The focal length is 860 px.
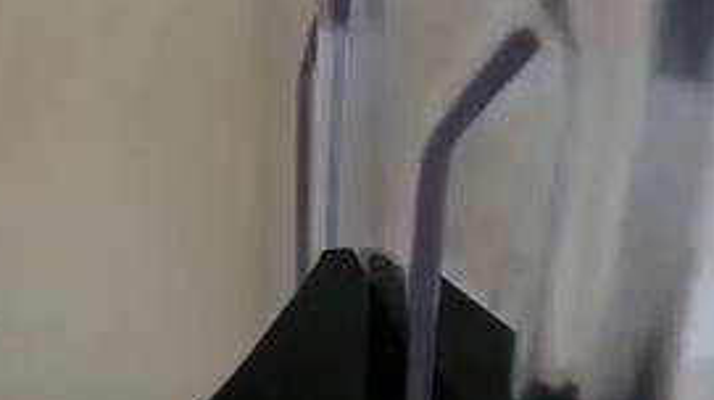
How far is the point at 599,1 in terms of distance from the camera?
0.237 meters

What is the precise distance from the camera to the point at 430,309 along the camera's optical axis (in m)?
0.089

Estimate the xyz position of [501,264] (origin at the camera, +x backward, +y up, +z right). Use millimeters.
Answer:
(-250, -18, 41)

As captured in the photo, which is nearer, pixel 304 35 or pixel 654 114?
pixel 304 35

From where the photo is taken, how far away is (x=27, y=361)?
8.32 inches

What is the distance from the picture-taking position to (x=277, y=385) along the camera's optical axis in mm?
70

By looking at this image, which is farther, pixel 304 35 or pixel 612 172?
pixel 612 172

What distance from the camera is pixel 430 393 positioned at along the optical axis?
77 mm

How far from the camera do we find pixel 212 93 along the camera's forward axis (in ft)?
0.688

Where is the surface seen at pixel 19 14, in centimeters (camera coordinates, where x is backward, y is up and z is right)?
(-19.0, 4.3, -7.8)

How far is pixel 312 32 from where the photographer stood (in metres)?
0.215

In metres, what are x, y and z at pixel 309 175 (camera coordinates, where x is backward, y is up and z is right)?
(-0.224, 0.007, -0.013)

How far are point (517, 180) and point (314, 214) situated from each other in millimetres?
60

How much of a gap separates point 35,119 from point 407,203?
0.328 ft

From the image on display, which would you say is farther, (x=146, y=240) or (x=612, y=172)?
(x=612, y=172)

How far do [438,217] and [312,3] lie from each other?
0.228 feet

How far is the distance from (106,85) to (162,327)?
6.4cm

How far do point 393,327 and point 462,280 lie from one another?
164 millimetres

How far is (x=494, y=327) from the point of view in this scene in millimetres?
84

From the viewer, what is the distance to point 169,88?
206 mm

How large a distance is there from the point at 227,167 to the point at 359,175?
3.7 cm
